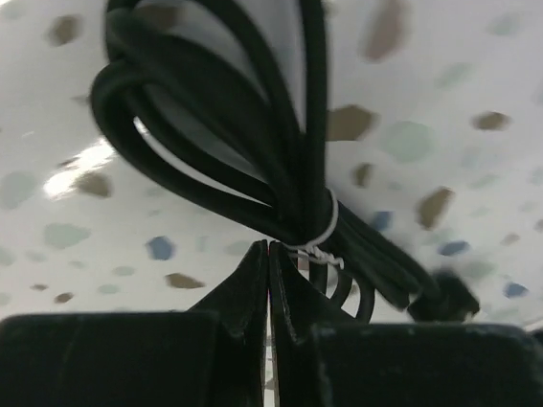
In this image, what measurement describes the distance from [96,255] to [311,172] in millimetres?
105

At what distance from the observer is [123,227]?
0.158m

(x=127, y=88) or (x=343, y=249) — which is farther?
(x=343, y=249)

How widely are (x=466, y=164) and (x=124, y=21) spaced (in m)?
0.140

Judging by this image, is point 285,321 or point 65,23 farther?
point 65,23

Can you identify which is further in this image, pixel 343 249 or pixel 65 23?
pixel 343 249

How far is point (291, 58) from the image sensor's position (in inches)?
4.76

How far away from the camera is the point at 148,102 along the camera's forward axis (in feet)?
0.387

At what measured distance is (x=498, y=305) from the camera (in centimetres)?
24.5

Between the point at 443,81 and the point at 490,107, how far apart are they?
0.025 metres

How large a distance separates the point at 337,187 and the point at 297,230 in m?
0.034

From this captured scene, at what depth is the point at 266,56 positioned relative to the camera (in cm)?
11.2

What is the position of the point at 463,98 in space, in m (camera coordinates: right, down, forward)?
(0.071, -0.039, 0.139)

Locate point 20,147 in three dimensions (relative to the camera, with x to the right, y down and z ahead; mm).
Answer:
(-86, -19, 128)

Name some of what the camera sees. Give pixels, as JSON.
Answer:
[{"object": "tied black cable", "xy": [236, 134]}]

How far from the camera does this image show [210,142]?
13.6cm

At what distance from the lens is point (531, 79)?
0.137 m

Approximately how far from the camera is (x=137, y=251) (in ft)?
0.553
